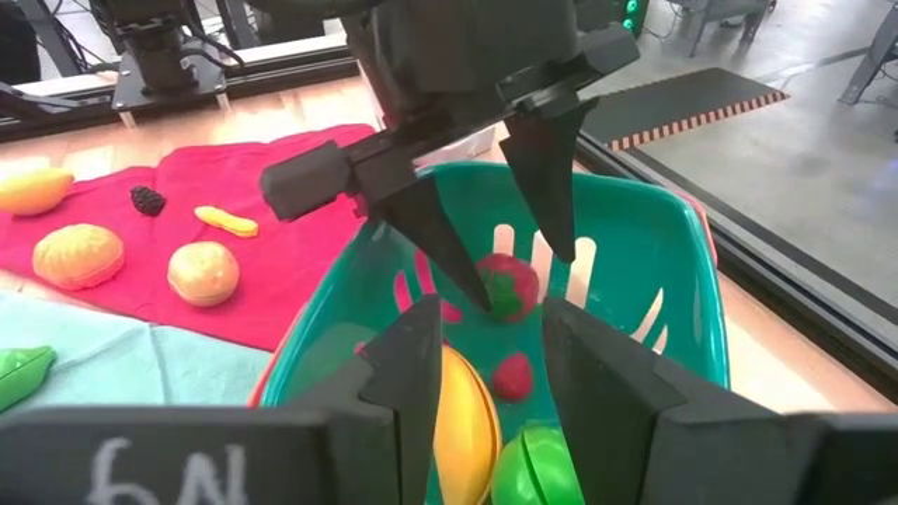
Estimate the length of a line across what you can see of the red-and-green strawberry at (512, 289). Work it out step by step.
Physical span ≈ 4.3 cm
Edge pixels: (502, 254), (521, 317)
Apparent span = √((521 - 502)² + (317 - 254)²) = 66 px
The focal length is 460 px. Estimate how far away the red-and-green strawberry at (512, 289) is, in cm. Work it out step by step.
Distance = focal length × physical span / apparent span = 460 × 4.3 / 66 = 30.0 cm
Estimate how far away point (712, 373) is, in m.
0.16
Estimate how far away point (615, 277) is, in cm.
28.5
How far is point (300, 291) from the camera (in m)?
0.33
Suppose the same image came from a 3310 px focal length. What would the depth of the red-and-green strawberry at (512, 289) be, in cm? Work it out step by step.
Distance = focal length × physical span / apparent span = 3310 × 4.3 / 66 = 215.7 cm
